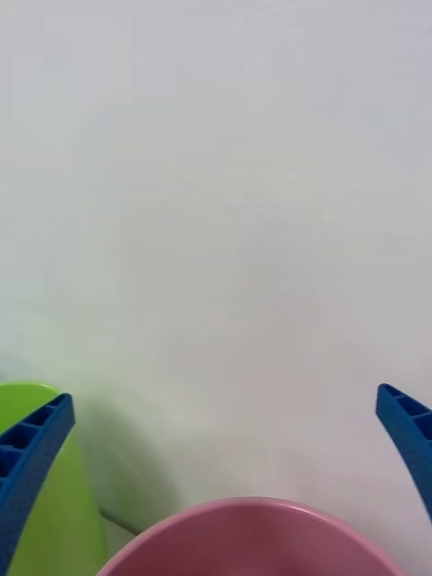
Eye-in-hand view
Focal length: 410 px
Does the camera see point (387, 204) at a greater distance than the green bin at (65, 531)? No.
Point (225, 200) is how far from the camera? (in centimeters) I'd estimate 23.0cm.
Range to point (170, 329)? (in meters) I'd estimate 0.293m.
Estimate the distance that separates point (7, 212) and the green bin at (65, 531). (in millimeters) roughly 261mm
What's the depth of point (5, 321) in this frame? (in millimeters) Estimated at 433mm.
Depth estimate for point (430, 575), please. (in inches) I'd say 9.7in.
